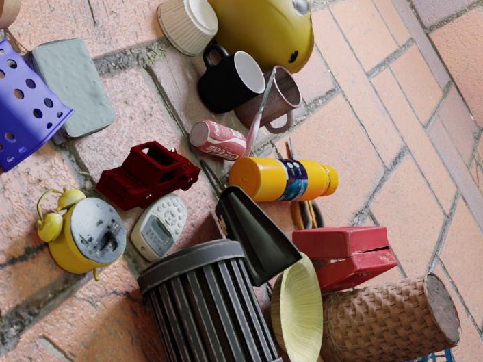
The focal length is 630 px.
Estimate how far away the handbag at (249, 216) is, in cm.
92.0
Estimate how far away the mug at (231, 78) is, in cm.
112.5
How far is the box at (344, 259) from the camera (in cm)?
114.2
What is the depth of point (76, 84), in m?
0.81
